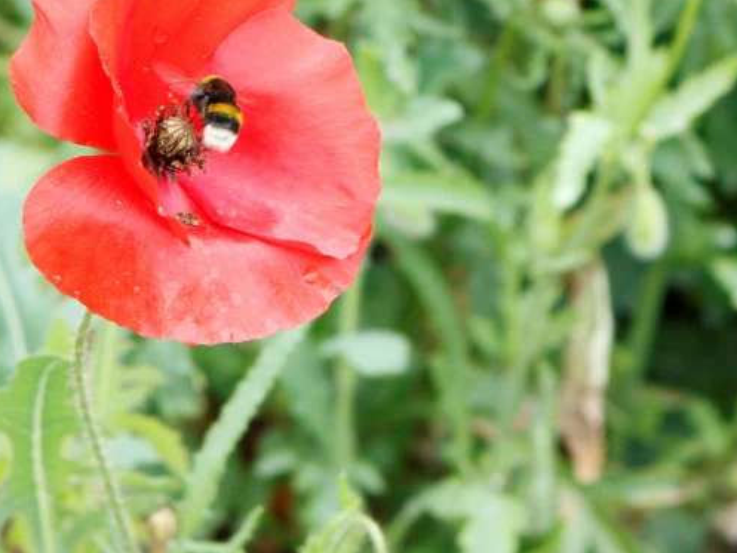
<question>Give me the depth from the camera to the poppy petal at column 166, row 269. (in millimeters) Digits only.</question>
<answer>304</answer>
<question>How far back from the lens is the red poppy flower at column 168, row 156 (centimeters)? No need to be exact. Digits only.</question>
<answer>33</answer>
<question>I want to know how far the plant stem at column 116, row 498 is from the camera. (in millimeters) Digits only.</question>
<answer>339</answer>
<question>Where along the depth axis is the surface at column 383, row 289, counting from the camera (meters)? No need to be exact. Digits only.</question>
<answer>0.56</answer>
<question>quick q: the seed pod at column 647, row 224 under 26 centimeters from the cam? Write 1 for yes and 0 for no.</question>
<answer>0</answer>
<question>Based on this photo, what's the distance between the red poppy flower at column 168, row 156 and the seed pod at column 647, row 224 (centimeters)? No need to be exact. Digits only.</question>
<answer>16</answer>
